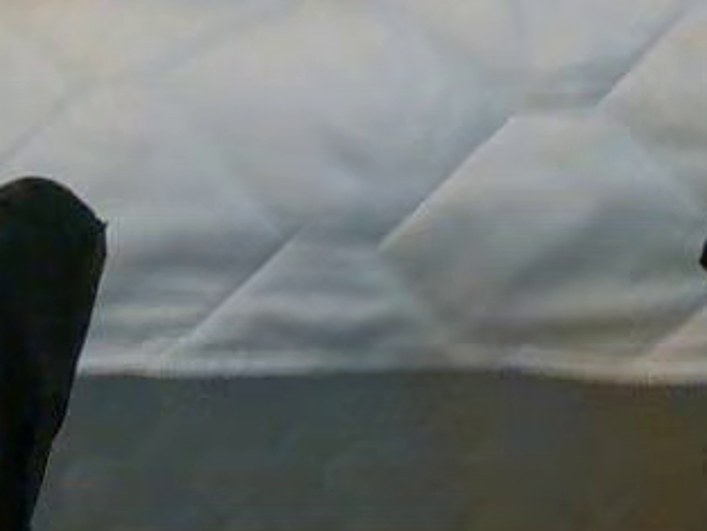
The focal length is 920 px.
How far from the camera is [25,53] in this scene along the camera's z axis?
1.277 feet

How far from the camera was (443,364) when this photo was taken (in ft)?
1.22

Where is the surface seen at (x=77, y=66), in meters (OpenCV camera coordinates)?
(-0.116, -0.083, 0.379)

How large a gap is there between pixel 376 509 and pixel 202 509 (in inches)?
3.30

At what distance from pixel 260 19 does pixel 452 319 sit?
14.6 cm

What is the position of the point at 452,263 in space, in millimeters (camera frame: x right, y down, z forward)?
(36, -1, 346)

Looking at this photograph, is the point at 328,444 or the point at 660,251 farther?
the point at 328,444

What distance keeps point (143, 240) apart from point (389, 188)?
0.10 metres

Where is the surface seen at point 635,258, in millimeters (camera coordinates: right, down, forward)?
(102, -3, 341)

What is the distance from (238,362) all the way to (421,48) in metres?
0.14

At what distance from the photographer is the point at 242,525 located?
47.3cm

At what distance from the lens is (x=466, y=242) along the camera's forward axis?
343mm

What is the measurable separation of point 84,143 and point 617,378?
22.9cm

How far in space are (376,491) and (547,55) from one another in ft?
0.72

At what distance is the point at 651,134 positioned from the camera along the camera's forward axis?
0.33 meters

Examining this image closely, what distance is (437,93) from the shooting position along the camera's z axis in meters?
0.35

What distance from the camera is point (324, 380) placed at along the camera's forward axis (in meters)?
0.38

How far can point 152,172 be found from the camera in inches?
13.91

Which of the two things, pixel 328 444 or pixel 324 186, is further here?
pixel 328 444

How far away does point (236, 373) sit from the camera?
1.209 feet
